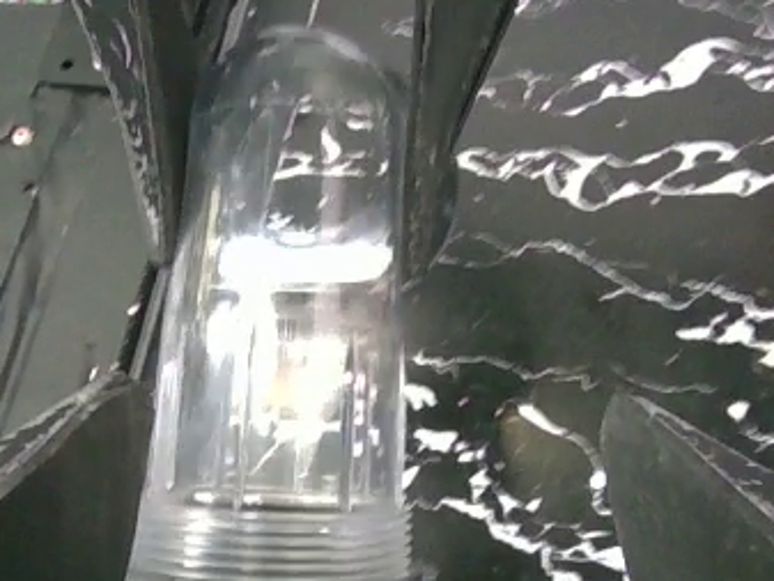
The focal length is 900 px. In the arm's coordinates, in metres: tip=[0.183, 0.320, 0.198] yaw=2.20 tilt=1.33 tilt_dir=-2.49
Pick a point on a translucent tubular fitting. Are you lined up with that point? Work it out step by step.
Translucent tubular fitting: at (272, 490)
Where the gripper would land if it went straight down: (382, 461)
Offset right in the image ≈ -0.020 m
Offset up in the image ≈ -0.007 m
Image right, in the arm's axes = (cos(yaw), sin(yaw)) = (cos(2.20), sin(2.20)) = (-0.589, 0.808)
Image up, in the arm's axes = (-sin(yaw), cos(yaw)) = (-0.808, -0.589)
Move = offset right × image right + offset up × image up = -0.020 × (-0.589, 0.808) + (-0.007) × (-0.808, -0.589) = (0.017, -0.012) m
Goal = tip + move = (0.183, 0.320) + (0.017, -0.012) = (0.200, 0.308) m
Length of the move = √(0.017² + (-0.012)²) = 0.021 m
Lined up (within 0.02 m)? 0.021 ≥ 0.02, so no
